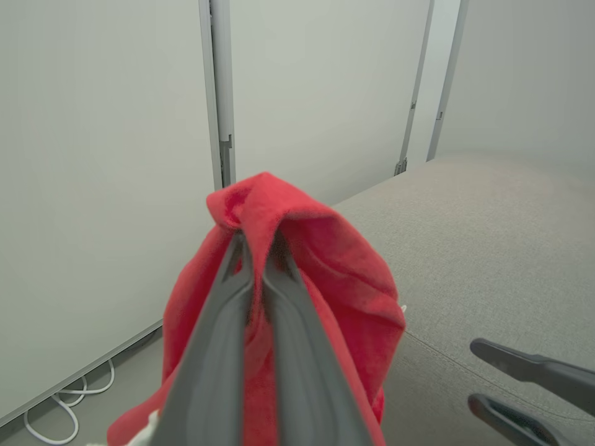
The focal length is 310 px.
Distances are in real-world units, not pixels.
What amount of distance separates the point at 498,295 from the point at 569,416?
0.531 ft

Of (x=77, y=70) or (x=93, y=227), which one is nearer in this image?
(x=77, y=70)

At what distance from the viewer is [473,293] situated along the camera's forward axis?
0.467 metres

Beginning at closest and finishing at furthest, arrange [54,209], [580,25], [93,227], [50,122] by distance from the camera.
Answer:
[50,122] < [54,209] < [93,227] < [580,25]

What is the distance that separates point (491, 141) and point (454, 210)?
79.4cm

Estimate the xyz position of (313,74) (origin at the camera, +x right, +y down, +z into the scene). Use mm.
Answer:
(50, -445, 893)

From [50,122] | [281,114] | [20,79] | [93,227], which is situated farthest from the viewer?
[281,114]

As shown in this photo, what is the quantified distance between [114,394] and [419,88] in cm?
160.0

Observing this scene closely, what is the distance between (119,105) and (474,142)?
1353 mm

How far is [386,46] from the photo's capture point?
3.768 feet

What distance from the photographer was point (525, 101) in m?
1.149

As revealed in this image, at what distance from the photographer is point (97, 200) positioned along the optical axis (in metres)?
0.536

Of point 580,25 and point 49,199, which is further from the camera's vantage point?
point 580,25

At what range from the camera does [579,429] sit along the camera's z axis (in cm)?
33.4

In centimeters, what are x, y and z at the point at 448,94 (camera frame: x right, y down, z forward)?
(64.4, -55.2, 133.2)

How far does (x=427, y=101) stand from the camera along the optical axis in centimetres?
141.3

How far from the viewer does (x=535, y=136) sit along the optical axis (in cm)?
117.0

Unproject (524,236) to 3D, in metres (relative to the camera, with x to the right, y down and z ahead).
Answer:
(0.429, 0.025, 0.608)

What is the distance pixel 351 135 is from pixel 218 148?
2.042 feet

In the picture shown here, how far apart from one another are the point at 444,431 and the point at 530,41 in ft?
4.218

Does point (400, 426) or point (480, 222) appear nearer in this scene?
point (400, 426)

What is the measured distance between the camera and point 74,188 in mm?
496

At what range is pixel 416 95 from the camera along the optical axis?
144.1 cm
